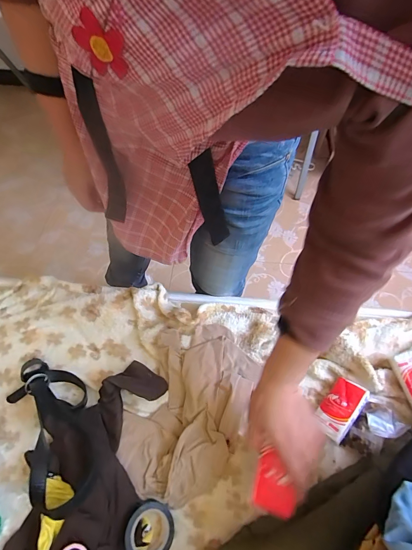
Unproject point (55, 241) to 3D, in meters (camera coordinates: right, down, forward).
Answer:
(-0.646, -0.144, 1.323)

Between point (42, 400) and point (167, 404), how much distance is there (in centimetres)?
20.8

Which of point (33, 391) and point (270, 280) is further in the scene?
point (270, 280)

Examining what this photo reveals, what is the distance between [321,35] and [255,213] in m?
0.319

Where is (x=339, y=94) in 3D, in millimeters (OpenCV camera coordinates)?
(85, -115, 197)

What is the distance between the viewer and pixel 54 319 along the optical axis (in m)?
0.607

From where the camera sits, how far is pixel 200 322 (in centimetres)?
60.3

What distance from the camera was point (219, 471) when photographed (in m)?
0.477

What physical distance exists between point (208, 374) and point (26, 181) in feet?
4.728

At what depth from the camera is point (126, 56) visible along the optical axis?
222mm

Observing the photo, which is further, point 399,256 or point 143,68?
point 399,256

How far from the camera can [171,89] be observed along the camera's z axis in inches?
9.03

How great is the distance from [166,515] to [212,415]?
0.148 metres

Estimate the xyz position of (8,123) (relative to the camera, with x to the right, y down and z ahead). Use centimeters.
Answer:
(-106.4, -81.3, 166.4)

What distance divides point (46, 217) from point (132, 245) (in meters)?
1.006

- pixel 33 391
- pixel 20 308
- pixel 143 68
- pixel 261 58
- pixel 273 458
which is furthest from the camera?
pixel 20 308

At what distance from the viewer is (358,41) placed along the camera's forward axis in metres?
0.171

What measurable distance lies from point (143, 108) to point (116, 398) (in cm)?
44.3

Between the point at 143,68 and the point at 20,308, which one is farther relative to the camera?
the point at 20,308

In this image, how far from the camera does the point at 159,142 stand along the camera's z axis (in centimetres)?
28.8

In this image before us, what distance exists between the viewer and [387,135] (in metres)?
0.206

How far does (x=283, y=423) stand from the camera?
0.404 meters

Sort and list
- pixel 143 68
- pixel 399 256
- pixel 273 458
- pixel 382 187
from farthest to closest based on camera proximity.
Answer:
1. pixel 273 458
2. pixel 399 256
3. pixel 382 187
4. pixel 143 68
